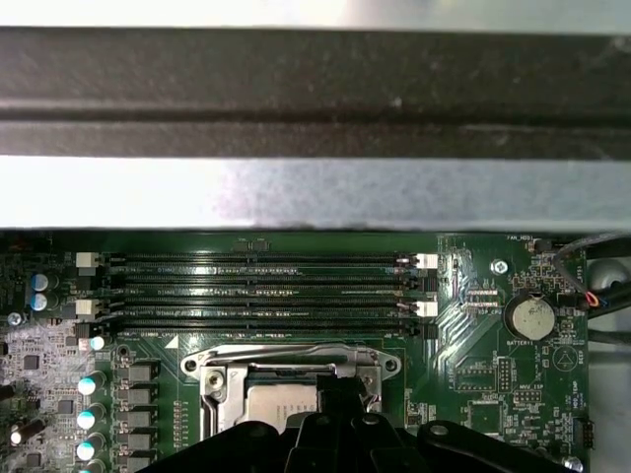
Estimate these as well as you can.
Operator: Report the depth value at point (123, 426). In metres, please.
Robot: Approximately 0.180m.
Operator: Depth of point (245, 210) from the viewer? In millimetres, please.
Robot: 36mm or so.
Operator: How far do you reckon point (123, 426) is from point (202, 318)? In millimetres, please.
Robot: ~62mm
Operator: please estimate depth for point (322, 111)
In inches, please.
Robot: Estimated at 1.4in.
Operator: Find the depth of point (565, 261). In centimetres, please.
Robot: It's about 18.8cm away.
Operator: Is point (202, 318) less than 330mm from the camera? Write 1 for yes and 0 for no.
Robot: 1
